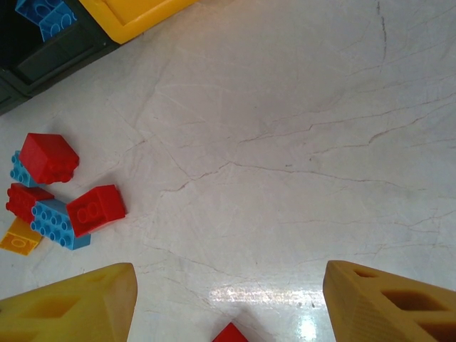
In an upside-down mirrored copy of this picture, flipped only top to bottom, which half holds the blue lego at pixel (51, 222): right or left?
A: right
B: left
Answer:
B: left
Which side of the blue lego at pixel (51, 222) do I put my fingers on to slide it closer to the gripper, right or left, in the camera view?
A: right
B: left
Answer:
B: left
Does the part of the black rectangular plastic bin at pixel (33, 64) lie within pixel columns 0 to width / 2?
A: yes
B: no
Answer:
A: yes
